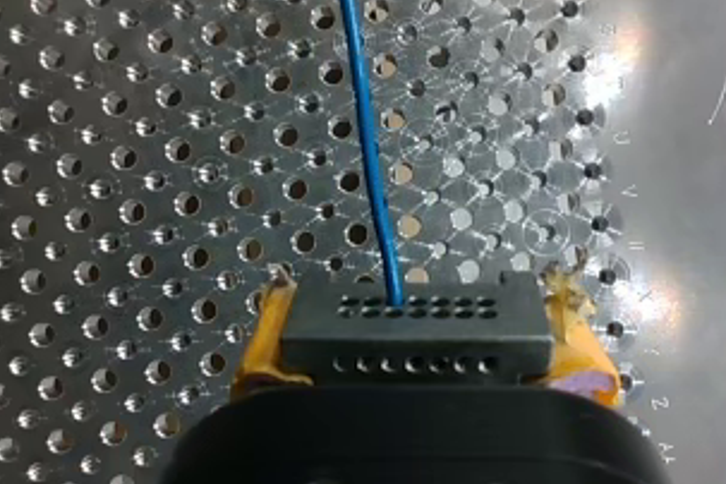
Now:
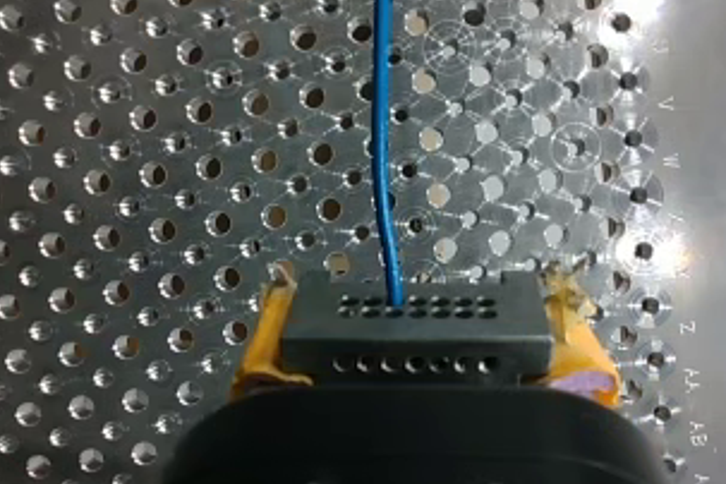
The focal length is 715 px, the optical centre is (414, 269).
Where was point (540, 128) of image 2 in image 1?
[503, 161]
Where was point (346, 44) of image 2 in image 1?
[318, 86]
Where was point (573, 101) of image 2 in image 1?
[535, 138]
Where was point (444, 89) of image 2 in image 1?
[412, 127]
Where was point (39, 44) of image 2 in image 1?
[23, 88]
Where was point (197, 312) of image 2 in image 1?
[173, 344]
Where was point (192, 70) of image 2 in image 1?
[171, 112]
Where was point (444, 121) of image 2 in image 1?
[412, 156]
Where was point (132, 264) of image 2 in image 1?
[111, 298]
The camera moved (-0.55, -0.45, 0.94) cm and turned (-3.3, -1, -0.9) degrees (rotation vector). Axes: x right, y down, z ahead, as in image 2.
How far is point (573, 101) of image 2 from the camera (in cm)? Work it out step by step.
In image 1: (535, 138)
Lens distortion: small
Without the rotation = (535, 138) rotated by (3.3, 1, 0.9) degrees = (552, 97)
Shift in x = 552 − 573 = -21 px
Pixels from centre = 552 − 414 = 138 px
Depth = (focal length × move right − pixels from centre × move ahead) ÷ shift = (715 × (-0.55) − 138 × 0.94) ÷ (-21) = (-393.25 − 129.72) ÷ (-21) = -522.97 ÷ (-21) = 24.9 cm
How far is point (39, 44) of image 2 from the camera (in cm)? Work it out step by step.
In image 1: (23, 88)
Lens distortion: small
Without the rotation = (23, 88) rotated by (3.3, 1, 0.9) degrees = (36, 39)
Shift in y = 39 − 44 = -5 px, too small to triangulate
Depth by eye ≈ 25.6 cm
